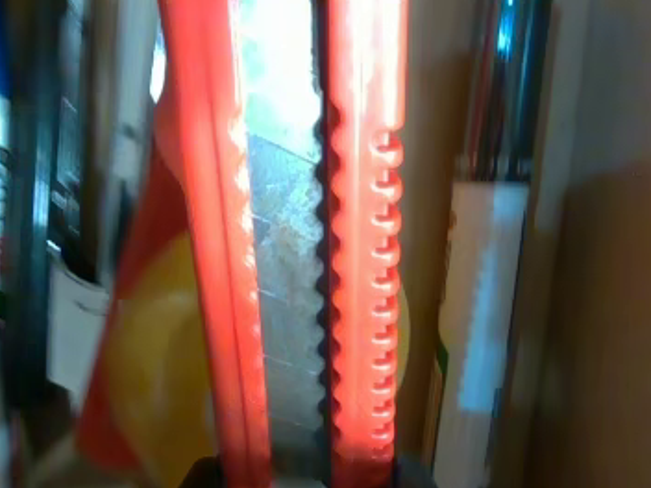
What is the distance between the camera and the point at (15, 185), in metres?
about 0.111 metres

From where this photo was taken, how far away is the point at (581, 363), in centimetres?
about 12.3 centimetres

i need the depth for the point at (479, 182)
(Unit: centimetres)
about 11.8 centimetres

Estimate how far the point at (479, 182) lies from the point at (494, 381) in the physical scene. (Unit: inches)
about 1.6 inches

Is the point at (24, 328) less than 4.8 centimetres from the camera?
nope

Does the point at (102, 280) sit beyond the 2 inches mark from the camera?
yep

